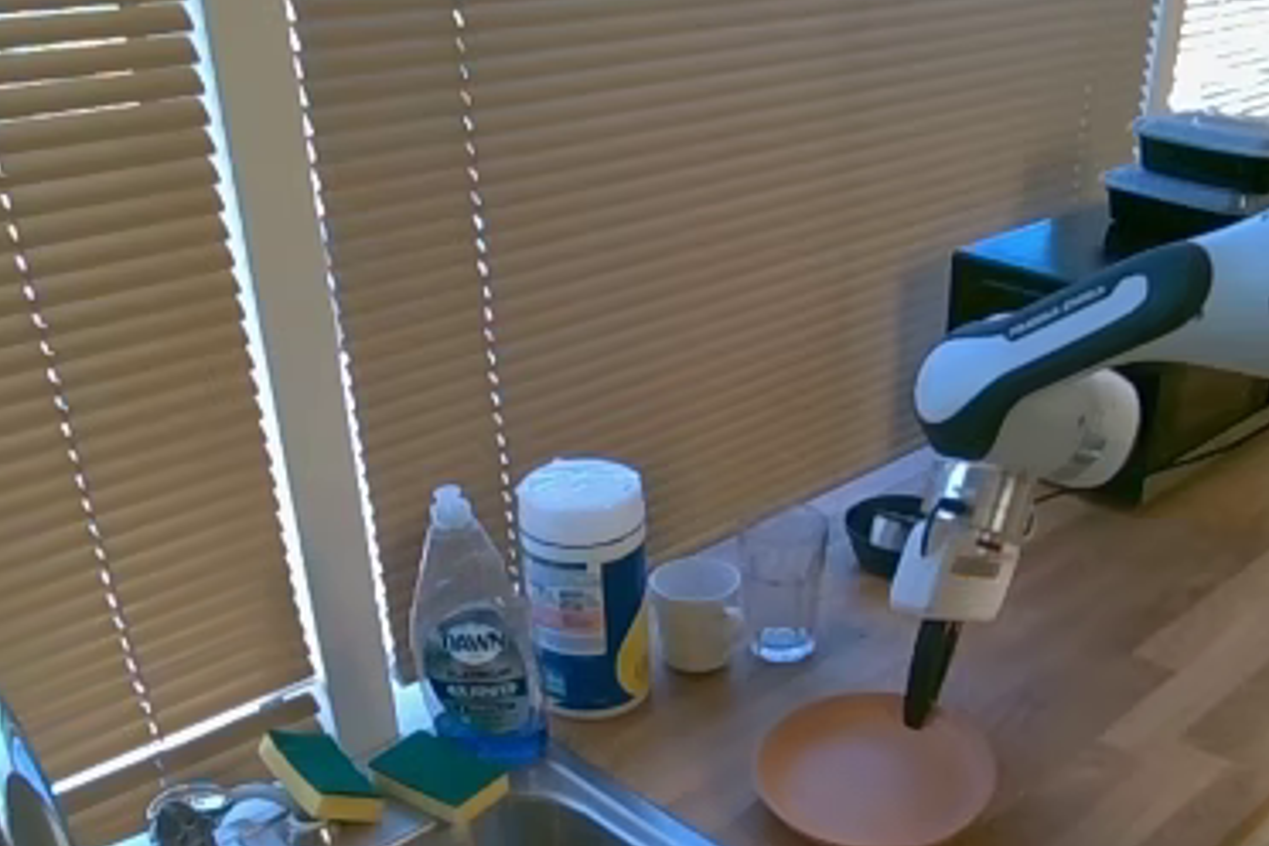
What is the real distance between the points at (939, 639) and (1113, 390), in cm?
24.7
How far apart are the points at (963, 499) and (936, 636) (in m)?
0.117
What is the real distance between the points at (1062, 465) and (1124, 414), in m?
0.058
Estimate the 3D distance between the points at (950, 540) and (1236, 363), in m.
0.265
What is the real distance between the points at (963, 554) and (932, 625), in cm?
6.7
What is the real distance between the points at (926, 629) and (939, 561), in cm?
9.8
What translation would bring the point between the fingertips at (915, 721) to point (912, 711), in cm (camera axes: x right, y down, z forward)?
-0.4, -0.9, -0.8
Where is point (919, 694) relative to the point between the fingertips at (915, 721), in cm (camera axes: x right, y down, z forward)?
0.1, -2.4, -1.5
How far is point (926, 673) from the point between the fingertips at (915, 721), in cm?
4.7
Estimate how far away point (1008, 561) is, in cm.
121.0
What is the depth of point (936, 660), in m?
1.148
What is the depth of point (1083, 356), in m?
0.906
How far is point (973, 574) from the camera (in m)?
1.143
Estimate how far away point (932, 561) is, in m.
1.066
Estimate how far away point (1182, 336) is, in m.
0.865
